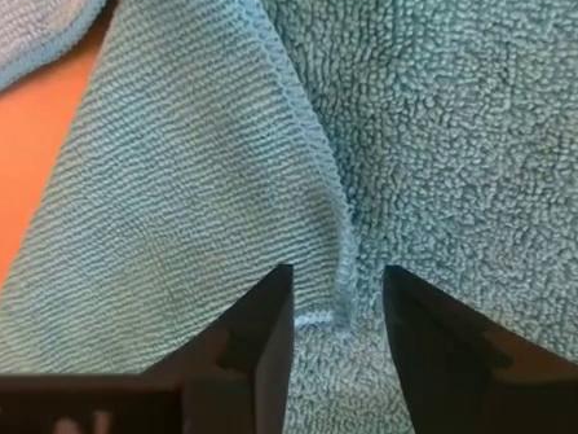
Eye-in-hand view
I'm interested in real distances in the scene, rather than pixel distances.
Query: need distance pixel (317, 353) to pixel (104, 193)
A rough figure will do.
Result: ~8 centimetres
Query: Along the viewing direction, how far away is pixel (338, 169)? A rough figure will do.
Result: ~11 centimetres
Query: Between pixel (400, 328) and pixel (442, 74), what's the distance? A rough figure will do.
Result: ~6 centimetres
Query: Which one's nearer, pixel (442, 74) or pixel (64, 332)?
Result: Pixel (442, 74)
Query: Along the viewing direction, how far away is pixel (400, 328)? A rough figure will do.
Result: ~9 centimetres
